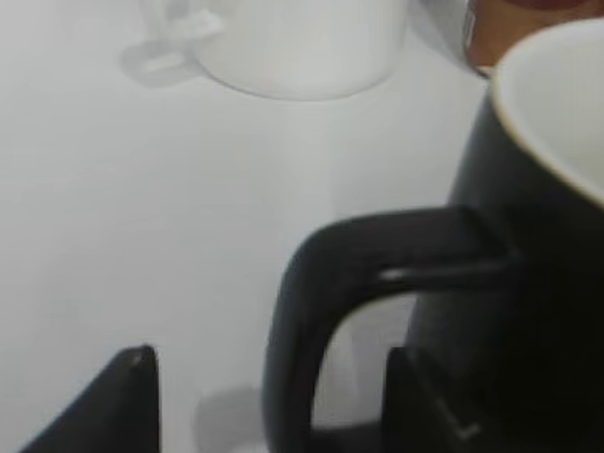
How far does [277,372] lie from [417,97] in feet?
0.676

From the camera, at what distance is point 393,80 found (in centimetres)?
31.4

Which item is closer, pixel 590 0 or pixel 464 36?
pixel 590 0

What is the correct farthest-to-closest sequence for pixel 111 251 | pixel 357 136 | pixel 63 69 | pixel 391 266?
pixel 63 69, pixel 357 136, pixel 111 251, pixel 391 266

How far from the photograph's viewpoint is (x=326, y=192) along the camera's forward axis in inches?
9.55

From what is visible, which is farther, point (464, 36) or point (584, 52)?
point (464, 36)

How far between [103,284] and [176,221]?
3.3 centimetres

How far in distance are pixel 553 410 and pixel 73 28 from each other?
0.292 metres

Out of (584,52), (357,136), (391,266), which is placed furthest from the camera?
(357,136)

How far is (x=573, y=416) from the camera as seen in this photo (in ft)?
0.328

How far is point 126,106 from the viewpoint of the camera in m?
0.280

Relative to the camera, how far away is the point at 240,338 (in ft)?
0.615

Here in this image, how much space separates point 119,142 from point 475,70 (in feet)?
0.507

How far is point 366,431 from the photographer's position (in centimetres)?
13.7

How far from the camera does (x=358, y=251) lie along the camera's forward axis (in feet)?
0.358

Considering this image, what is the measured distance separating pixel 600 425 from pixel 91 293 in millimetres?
134

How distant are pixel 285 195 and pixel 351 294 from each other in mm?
135

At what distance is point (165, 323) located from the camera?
19.0 centimetres

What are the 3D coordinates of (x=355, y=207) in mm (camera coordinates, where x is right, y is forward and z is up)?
(16, 237, 6)

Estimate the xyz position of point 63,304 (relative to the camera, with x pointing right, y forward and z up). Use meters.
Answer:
(-0.061, 0.193, -0.020)

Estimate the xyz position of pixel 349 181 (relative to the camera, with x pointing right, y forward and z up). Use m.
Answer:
(0.015, 0.249, 0.015)

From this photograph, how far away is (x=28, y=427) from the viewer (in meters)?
0.161
